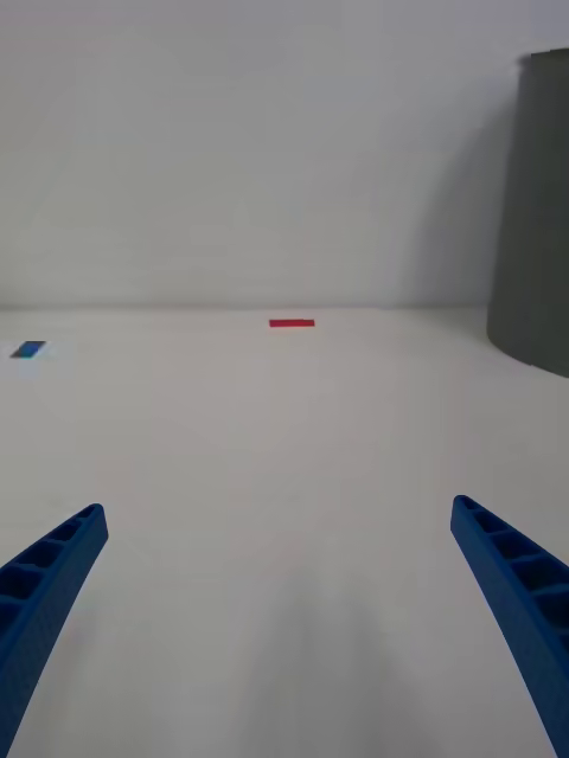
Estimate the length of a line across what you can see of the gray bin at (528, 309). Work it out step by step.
Real span ≈ 23.7 cm
Edges: (528, 56), (528, 363)
Span in pixels = 363 - 56 = 307 px
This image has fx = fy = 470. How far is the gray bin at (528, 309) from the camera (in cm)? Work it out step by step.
Distance = focal length × real span / span in pixels = 470 × 23.7 / 307 = 36.3 cm
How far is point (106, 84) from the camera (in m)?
0.400
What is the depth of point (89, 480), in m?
0.273
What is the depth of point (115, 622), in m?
0.198
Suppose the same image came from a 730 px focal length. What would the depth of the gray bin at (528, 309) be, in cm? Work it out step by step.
Distance = focal length × real span / span in pixels = 730 × 23.7 / 307 = 56.4 cm
